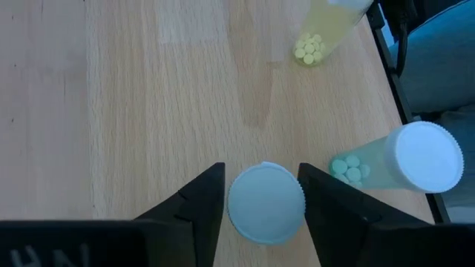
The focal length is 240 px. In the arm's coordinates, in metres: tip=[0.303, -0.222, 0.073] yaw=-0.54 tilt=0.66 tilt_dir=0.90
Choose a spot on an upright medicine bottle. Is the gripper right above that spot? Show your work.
Upright medicine bottle: pixel (266, 203)
Going straight down, the gripper lands at: (261, 177)
Gap right in the picture ≈ -0.004 m
Gap up in the picture ≈ -0.013 m
Picture right, in the arm's axes = (cos(yaw), sin(yaw)) = (cos(-0.54), sin(-0.54)) = (0.858, -0.514)
Picture up, in the arm's axes = (-sin(yaw), cos(yaw)) = (0.514, 0.858)
Move = gap right · picture right + gap up · picture up = -0.004 · (0.858, -0.514) + (-0.013) · (0.514, 0.858) = (-0.010, -0.009) m
New position = tip + move = (0.303, -0.222) + (-0.010, -0.009) = (0.293, -0.231) m
Length of the move = √((-0.010)² + (-0.009)²) = 0.013 m
Lined up (within 0.02 m)? 0.013 < 0.02, so yes
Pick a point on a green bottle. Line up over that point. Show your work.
Green bottle: pixel (401, 160)
Going straight down, the gripper lands at: (261, 177)
Gap right in the picture ≈ 0.046 m
Gap up in the picture ≈ 0.002 m
Picture right, in the arm's axes = (cos(yaw), sin(yaw)) = (cos(-0.54), sin(-0.54)) = (0.858, -0.514)
Picture up, in the arm's axes = (-sin(yaw), cos(yaw)) = (0.514, 0.858)
Move = gap right · picture right + gap up · picture up = 0.046 · (0.858, -0.514) + 0.002 · (0.514, 0.858) = (0.040, -0.022) m
New position = tip + move = (0.303, -0.222) + (0.040, -0.022) = (0.343, -0.244) m
Length of the move = √(0.040² + (-0.022)²) = 0.046 m
Lined up already (within 0.02 m)? 0.046 ≥ 0.02, so no
